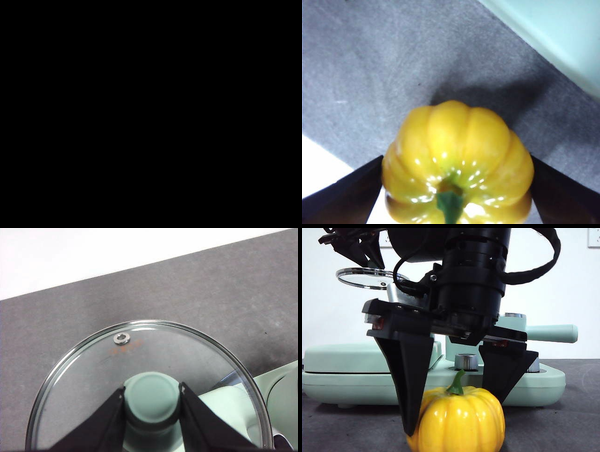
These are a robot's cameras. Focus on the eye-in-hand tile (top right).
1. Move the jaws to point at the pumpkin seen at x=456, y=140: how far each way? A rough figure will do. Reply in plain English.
0 centimetres to the left and 3 centimetres up.
